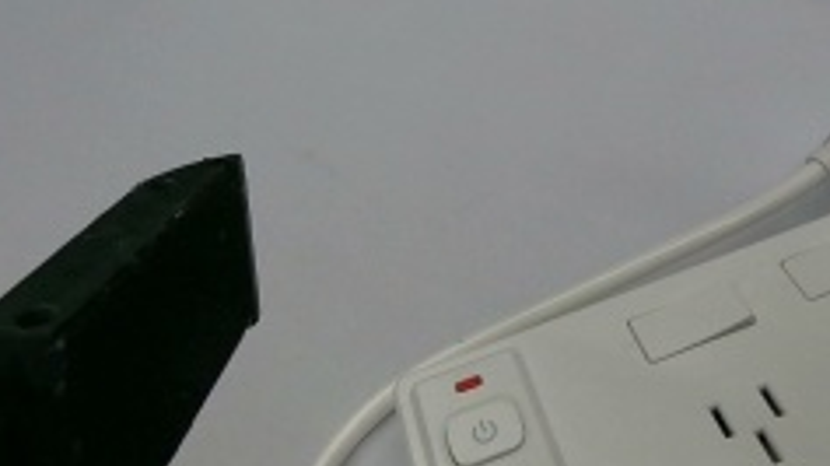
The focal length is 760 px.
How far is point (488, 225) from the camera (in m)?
0.26
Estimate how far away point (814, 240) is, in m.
0.20
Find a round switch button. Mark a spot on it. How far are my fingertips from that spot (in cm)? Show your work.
Where the fingertips would meet: pixel (570, 180), depth ~ 11.2 cm
Round switch button: pixel (481, 432), depth ~ 17.7 cm
Forward = object depth - fingertip depth = 17.7 - 11.2 = 6.5 cm
Right of the fingertips ~ -1.5 cm
Down from the fingertips ~ 6.3 cm
Total distance = sqrt(forward**2 + right**2 + down**2) = sqrt(6.5**2 + (-1.5)**2 + 6.3**2) = 9.2 cm
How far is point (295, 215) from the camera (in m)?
0.28
